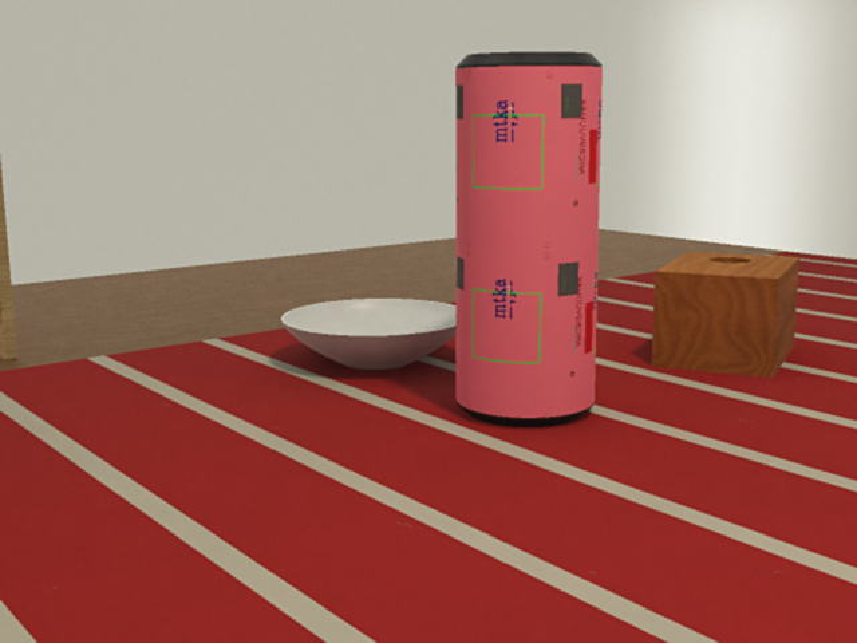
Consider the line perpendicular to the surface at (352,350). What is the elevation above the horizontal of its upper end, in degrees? 49
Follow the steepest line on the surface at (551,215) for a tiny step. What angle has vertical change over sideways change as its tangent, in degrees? 90
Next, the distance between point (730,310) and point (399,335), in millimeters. 144
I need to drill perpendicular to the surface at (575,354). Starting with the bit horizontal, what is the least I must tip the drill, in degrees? 0
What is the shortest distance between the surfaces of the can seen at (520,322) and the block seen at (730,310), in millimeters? 68
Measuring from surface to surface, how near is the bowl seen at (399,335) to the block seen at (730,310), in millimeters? 82
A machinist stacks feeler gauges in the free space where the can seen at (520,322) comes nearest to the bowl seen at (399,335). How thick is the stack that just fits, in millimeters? 32
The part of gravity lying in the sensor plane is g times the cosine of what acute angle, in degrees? 12
